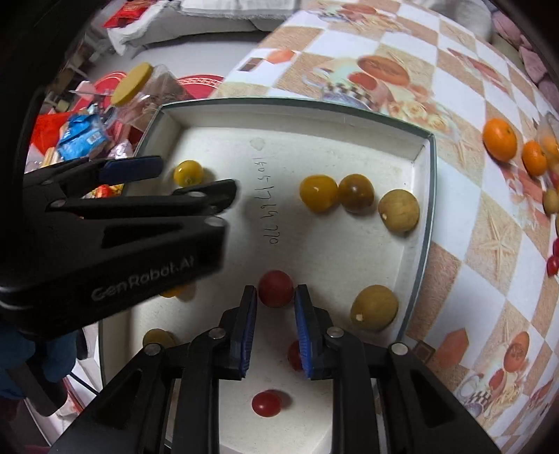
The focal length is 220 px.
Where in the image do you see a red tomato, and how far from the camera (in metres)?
(275, 288), 0.116 metres

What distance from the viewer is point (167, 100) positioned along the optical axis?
0.325 metres

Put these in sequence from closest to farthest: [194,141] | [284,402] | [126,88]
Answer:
[284,402] < [194,141] < [126,88]

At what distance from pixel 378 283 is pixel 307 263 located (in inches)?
1.84

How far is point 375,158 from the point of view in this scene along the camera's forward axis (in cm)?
12.9

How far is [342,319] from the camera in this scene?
0.401ft

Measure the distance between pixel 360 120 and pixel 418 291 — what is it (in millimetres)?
105

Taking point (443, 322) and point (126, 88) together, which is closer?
point (443, 322)

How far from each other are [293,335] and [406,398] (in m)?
0.093

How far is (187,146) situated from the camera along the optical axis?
0.546 ft

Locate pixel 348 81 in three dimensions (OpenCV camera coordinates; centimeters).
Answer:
(6.5, -13.8, 14.3)

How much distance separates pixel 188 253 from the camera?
6.5 cm

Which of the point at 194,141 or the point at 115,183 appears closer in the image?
the point at 115,183

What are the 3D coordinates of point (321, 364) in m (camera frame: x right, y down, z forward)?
(0.016, 0.043, 0.064)

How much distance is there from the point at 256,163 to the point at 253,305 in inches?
3.90

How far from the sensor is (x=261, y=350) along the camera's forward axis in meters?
0.131

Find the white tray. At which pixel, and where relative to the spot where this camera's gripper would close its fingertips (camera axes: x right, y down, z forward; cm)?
(425, 196), offset (8.8, -6.2, -2.6)

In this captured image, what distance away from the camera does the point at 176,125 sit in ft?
0.531

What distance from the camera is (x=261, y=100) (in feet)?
0.399
